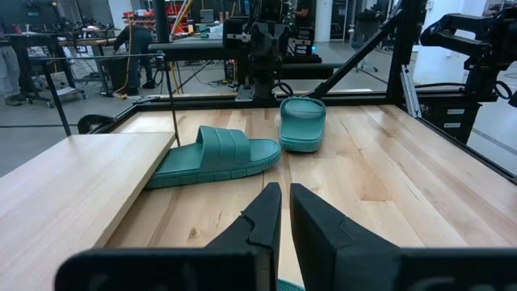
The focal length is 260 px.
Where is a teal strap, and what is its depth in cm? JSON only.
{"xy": [221, 154], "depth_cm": 34.1}
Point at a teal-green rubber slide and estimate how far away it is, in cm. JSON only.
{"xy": [302, 110], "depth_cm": 49.7}
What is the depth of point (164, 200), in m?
0.319
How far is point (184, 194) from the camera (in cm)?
32.8
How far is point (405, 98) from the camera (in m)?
0.594
